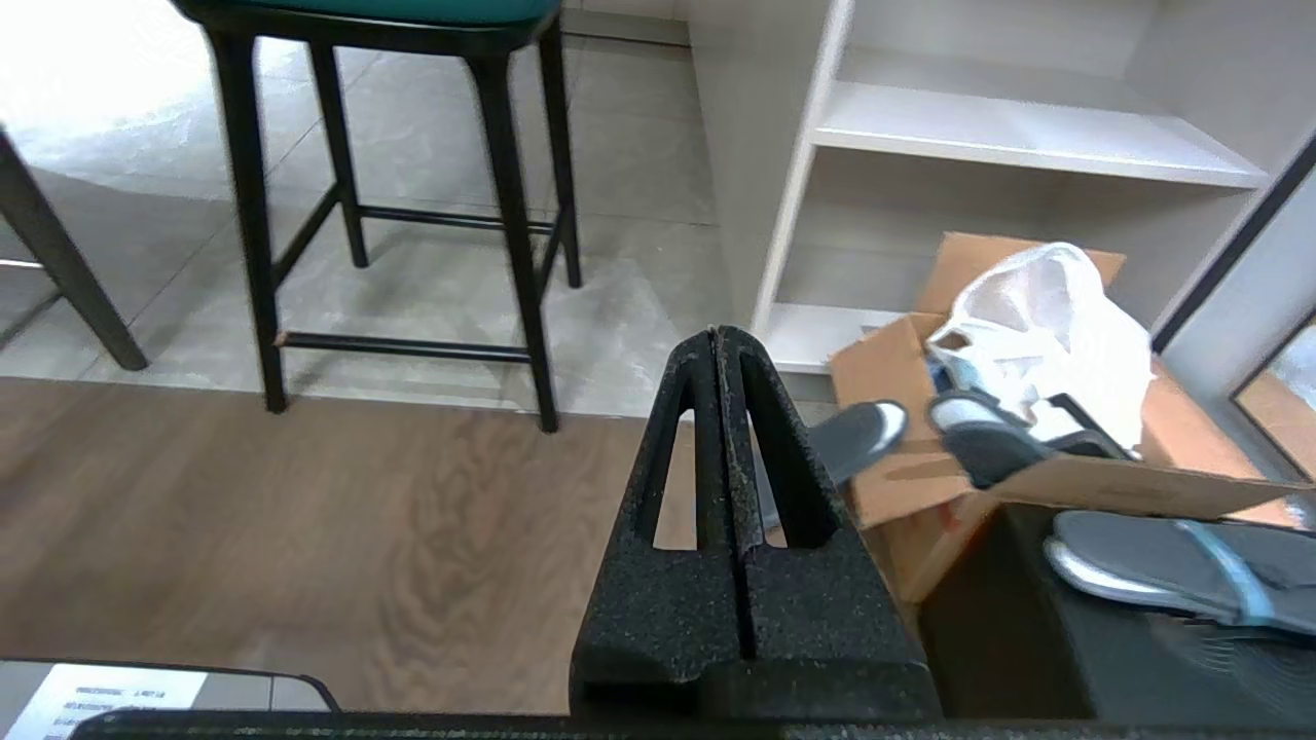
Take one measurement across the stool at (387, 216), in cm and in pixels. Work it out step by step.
Physical size ≈ 51.4 cm
Edge pixels: (239, 216), (576, 216)
Size in pixels = 576 − 239 = 337 px
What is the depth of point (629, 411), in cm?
104.6
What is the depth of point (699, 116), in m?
1.956
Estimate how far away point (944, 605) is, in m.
0.771
